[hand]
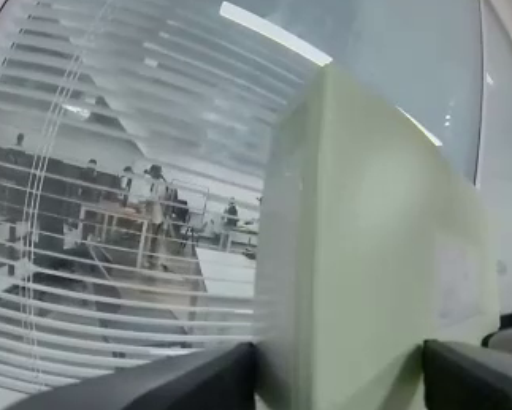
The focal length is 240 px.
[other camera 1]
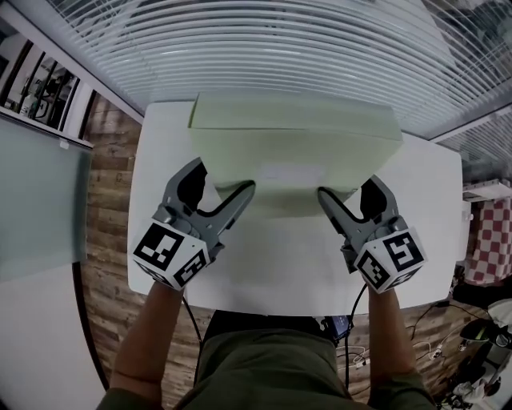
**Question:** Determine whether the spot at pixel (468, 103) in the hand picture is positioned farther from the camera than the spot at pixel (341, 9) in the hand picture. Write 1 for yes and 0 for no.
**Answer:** 1

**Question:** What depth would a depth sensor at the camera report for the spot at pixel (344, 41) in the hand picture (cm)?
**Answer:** That's 38.1 centimetres.

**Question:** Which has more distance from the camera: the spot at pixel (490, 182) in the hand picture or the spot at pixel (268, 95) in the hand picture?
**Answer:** The spot at pixel (490, 182) in the hand picture is further.

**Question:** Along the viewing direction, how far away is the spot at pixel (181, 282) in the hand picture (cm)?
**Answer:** Approximately 33.3 centimetres.

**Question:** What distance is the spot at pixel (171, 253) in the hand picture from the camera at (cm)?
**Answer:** Maybe 32.9 centimetres.

